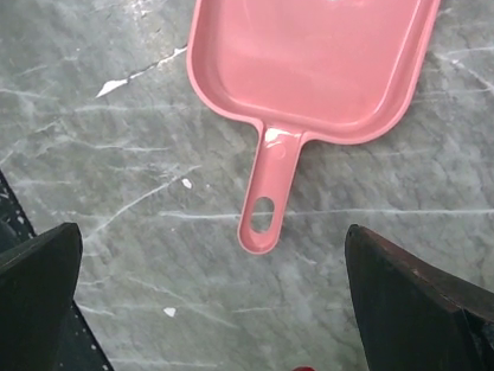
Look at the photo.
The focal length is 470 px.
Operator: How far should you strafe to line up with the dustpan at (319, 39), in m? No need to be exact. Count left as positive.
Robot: -0.06
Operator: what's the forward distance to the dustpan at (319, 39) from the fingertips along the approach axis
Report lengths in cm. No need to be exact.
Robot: 18
